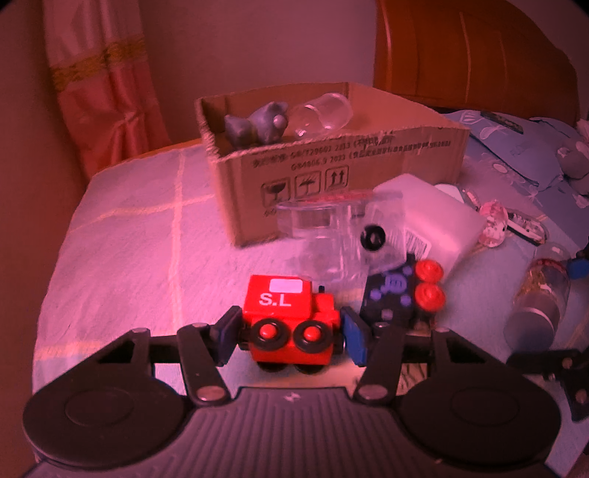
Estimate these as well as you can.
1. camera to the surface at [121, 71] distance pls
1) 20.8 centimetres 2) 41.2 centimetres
2
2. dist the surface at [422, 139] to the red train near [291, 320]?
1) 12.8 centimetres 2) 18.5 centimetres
2
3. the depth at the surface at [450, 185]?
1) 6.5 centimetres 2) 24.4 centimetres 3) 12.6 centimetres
2
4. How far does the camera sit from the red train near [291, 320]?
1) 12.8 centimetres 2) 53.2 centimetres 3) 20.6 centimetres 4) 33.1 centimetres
1
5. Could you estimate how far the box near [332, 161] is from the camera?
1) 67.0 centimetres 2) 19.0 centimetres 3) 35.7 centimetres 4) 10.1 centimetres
2
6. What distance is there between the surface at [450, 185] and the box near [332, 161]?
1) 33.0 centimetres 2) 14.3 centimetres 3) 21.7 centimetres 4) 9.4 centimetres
2
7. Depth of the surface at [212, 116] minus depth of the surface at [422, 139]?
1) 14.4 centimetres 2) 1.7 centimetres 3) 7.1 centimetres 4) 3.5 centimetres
1
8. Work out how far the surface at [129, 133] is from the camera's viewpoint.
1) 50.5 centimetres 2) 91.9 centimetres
1
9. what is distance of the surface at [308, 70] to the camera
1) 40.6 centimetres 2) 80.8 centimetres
2
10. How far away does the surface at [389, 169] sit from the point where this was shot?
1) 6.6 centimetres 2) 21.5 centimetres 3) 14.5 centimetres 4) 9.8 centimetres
2
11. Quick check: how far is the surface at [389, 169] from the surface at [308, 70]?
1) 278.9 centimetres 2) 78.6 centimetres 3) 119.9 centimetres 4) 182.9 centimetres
2
